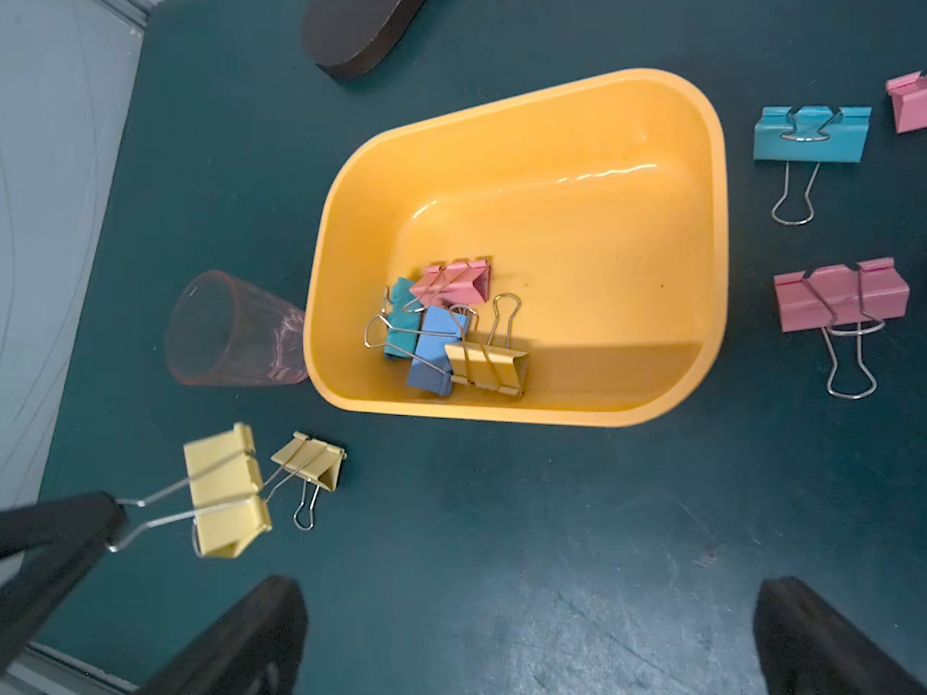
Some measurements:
How far does the arm still need to advance before the fingertips are even with the storage box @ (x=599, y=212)? 241 millimeters or so.
gripper to the storage box: go left or go right? Right, as far as I can tell.
To get the storage box straight ahead of the gripper, up or down in its camera view? Needs to go up.
